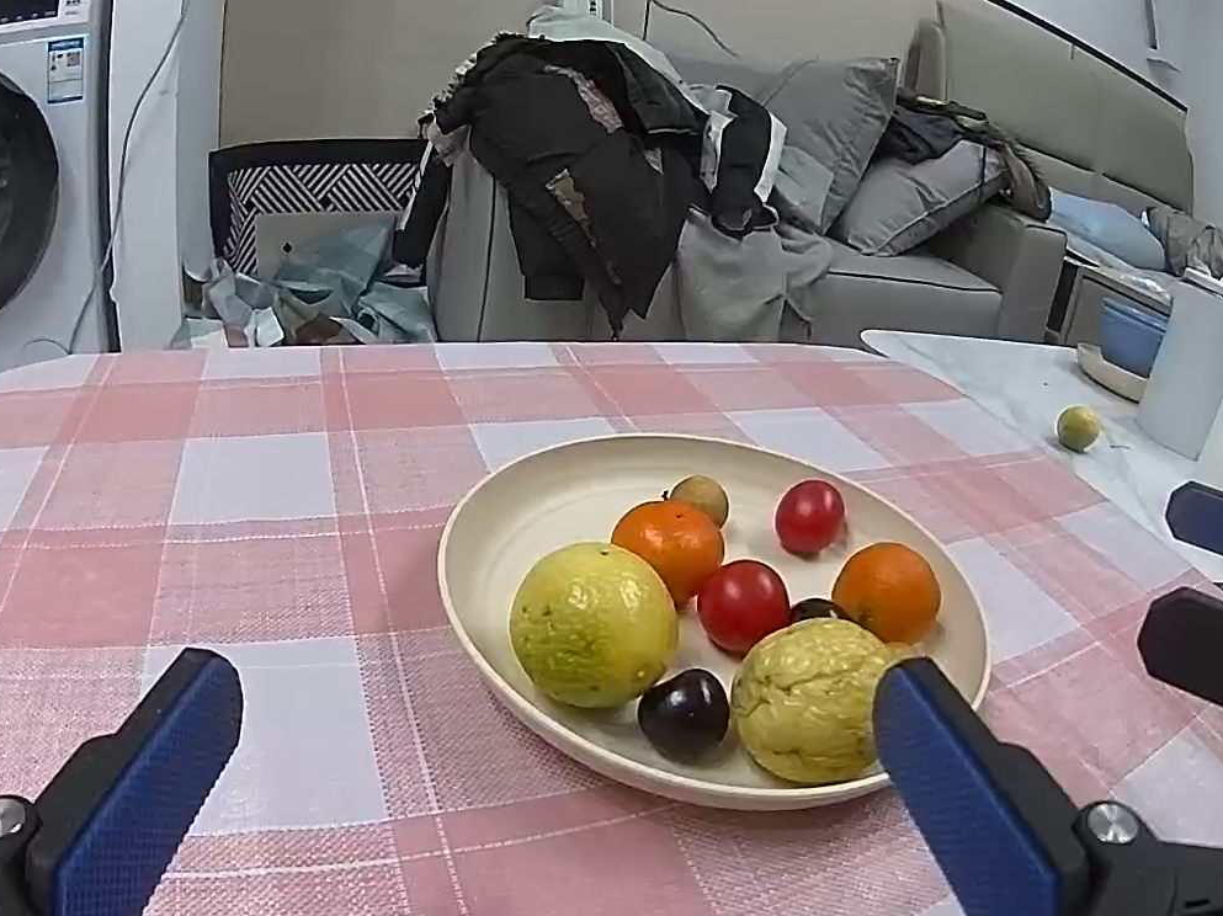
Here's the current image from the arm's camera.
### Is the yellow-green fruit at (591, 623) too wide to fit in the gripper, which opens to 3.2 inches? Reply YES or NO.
NO

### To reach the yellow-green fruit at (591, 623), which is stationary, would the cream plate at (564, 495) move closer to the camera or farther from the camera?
closer

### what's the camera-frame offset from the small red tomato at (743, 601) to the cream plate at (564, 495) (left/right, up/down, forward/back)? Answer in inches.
2.2 left / 1.2 up / 2.9 forward

